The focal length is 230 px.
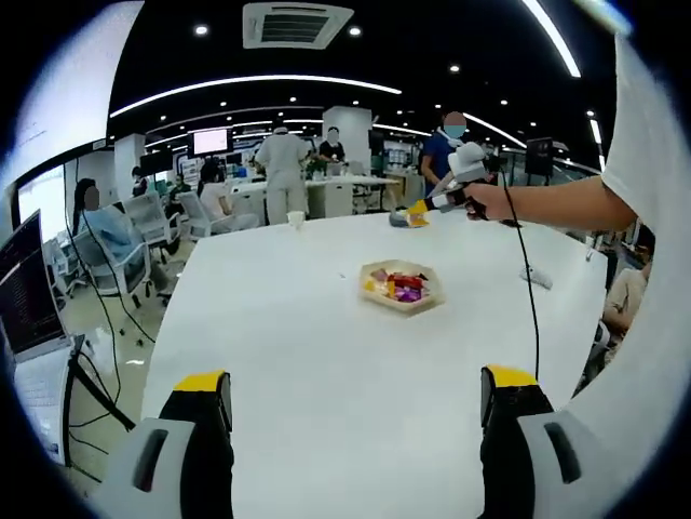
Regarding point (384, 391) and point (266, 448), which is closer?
point (266, 448)

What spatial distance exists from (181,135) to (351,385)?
6976 millimetres

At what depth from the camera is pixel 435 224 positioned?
1.12 m

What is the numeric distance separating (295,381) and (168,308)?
0.41m

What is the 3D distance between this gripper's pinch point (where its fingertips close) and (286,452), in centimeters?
21.7

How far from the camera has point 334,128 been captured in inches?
148.23

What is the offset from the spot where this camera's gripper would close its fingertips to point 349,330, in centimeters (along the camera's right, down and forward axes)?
(-0.2, 7.4, 30.5)

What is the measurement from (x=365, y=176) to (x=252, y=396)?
402.9cm

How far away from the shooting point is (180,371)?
292mm

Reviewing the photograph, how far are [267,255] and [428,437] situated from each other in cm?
68.8

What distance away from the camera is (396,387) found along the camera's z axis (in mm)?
309

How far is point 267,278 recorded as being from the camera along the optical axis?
0.60 metres

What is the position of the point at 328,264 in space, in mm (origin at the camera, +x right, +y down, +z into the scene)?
(-69, -3, 686)

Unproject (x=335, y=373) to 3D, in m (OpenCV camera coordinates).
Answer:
(-0.026, 0.171, 0.335)

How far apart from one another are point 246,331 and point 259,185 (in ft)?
9.40

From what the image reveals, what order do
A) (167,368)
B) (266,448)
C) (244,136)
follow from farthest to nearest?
1. (244,136)
2. (167,368)
3. (266,448)

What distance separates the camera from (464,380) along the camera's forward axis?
1.016 feet

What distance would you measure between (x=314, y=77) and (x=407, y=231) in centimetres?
376.3

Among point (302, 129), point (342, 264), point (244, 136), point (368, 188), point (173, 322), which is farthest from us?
point (302, 129)

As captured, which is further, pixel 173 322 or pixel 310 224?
pixel 310 224

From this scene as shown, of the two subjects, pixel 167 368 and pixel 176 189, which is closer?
pixel 167 368

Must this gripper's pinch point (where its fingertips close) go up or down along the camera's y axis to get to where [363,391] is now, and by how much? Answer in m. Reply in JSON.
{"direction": "down", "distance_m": 0.137}

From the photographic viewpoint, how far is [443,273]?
25.33 inches

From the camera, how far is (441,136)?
1.46 meters

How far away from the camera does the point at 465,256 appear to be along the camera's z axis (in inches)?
29.75

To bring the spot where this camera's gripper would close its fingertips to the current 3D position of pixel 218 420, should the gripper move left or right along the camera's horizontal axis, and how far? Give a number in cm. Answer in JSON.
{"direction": "left", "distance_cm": 4.9}

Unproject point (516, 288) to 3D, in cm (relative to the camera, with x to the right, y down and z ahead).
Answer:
(50.0, 6.9, 56.2)
